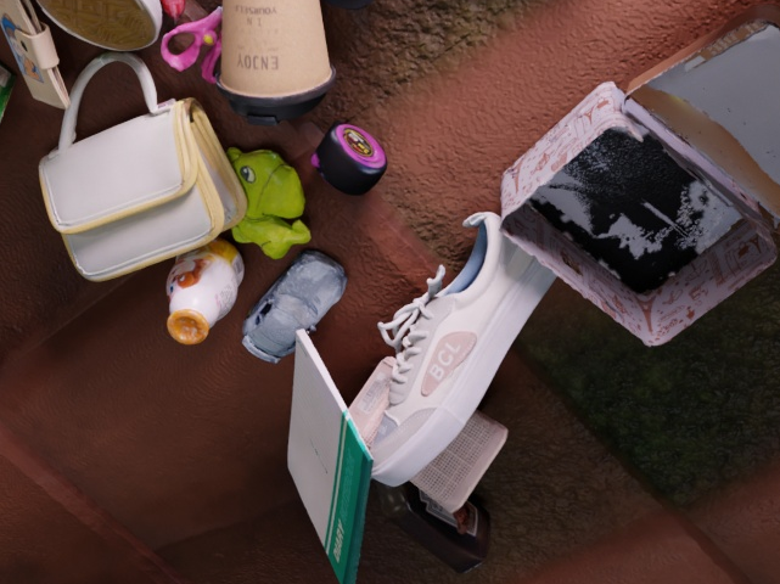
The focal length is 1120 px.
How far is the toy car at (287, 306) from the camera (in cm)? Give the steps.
Endpoints: (334, 260), (250, 353)
Physical size ≈ 11.3 cm
Size in the image = √((334 - 250)² + (353 - 260)²) = 125 px
Distance = focal length · physical size / size in the image = 1120 · 11.3 / 125 = 101.2 cm
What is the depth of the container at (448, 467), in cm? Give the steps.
Endpoints: (357, 393), (483, 476)
Physical size ≈ 13.5 cm
Size in the image = √((483 - 357)² + (476 - 393)²) = 151 px
Distance = focal length · physical size / size in the image = 1120 · 13.5 / 151 = 100.1 cm
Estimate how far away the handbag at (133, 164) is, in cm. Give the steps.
Endpoints: (91, 61), (187, 253)
Physical size ≈ 18.0 cm
Size in the image = √((187 - 91)² + (253 - 61)²) = 215 px
Distance = focal length · physical size / size in the image = 1120 · 18.0 / 215 = 93.8 cm
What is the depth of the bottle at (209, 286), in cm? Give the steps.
Endpoints: (219, 239), (183, 344)
Physical size ≈ 9.6 cm
Size in the image = √((219 - 183)² + (344 - 239)²) = 111 px
Distance = focal length · physical size / size in the image = 1120 · 9.6 / 111 = 96.9 cm
